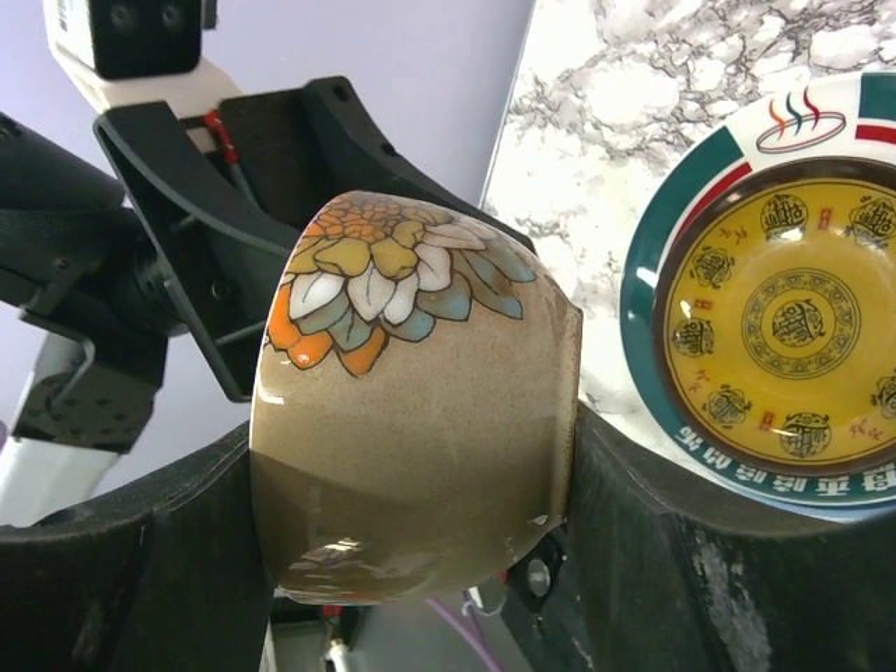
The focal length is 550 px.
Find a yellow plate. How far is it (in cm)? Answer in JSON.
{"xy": [776, 290], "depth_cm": 27.9}
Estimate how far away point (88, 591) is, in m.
0.062
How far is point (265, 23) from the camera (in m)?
0.587
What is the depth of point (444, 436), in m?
0.108
